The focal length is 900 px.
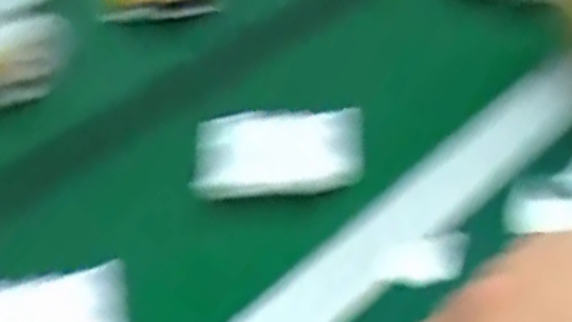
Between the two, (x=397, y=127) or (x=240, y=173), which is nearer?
(x=240, y=173)

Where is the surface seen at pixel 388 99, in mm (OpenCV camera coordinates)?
(123, -75, 1084)

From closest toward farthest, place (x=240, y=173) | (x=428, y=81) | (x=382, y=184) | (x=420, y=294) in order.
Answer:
1. (x=420, y=294)
2. (x=240, y=173)
3. (x=428, y=81)
4. (x=382, y=184)

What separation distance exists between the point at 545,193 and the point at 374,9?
1.565 feet

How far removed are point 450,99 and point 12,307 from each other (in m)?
0.691

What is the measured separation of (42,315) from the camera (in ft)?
1.512

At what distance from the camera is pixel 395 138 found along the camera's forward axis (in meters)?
1.132

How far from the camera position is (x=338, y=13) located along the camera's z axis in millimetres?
1003

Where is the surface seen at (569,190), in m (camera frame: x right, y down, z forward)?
(0.170, 0.017, 0.543)

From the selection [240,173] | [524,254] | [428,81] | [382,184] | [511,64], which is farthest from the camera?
[382,184]

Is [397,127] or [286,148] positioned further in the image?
[397,127]

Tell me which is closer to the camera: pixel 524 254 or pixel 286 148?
pixel 524 254

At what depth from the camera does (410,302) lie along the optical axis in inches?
18.93

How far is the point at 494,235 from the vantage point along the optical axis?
1.626 ft

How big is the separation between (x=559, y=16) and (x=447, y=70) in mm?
305

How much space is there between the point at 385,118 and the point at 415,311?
0.647 meters

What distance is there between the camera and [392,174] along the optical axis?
117.0cm

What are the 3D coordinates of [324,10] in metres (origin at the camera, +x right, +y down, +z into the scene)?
(0.043, -0.169, 1.011)

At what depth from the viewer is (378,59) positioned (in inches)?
40.98

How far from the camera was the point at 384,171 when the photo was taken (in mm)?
1182

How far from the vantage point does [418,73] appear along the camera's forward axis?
3.381 feet

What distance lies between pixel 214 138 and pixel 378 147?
0.624m
